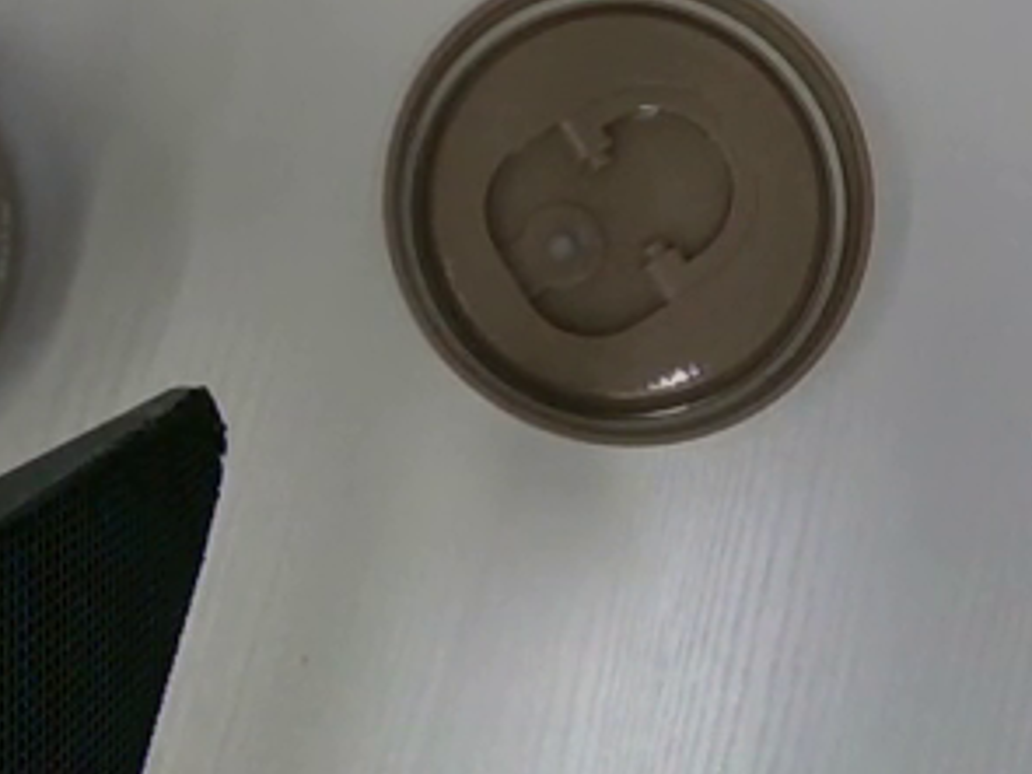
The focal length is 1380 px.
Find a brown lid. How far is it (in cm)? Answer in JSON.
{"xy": [627, 201], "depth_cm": 33.2}
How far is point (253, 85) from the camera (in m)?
0.333
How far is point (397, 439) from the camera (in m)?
0.326
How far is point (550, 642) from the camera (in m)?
0.325
